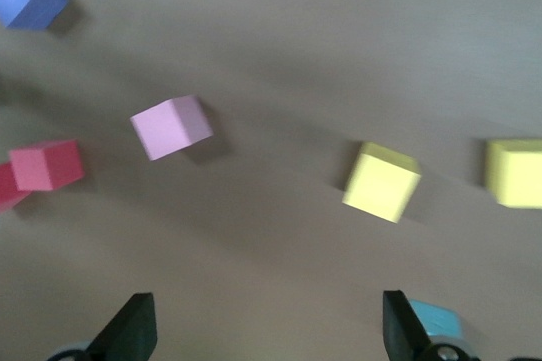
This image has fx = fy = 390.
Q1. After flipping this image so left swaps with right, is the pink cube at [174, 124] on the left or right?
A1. right

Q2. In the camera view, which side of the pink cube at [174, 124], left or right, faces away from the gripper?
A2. left

